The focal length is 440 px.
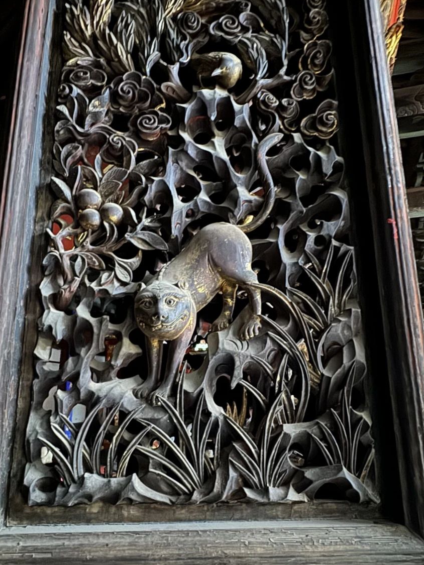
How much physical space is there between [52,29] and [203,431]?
1038 mm

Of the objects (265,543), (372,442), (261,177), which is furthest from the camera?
(261,177)

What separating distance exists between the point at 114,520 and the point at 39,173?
75 centimetres

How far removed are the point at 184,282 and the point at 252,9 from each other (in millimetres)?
778

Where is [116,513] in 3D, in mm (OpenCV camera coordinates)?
(-178, 431, 781)

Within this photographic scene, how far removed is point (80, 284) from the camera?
0.92m

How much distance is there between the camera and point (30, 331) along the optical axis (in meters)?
0.89

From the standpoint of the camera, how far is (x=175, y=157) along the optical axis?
3.40 ft

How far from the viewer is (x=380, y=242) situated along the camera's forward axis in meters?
0.92

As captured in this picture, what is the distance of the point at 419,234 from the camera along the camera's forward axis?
15.2ft

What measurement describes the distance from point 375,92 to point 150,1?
0.62 meters

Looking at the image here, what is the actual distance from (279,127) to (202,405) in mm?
662

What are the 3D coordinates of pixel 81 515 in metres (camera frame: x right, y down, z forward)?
(-0.24, 0.43, 0.77)

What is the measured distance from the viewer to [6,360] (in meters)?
0.81

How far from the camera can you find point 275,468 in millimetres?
824

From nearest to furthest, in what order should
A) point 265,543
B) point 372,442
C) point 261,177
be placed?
1. point 265,543
2. point 372,442
3. point 261,177

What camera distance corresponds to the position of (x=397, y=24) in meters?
1.56

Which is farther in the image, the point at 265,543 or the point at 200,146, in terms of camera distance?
the point at 200,146

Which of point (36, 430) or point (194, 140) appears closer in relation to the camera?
point (36, 430)

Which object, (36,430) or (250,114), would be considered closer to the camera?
(36,430)

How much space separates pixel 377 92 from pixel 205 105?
15.1 inches

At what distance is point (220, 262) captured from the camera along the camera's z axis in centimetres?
92

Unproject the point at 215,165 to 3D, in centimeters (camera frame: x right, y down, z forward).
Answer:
(1, -27, 104)
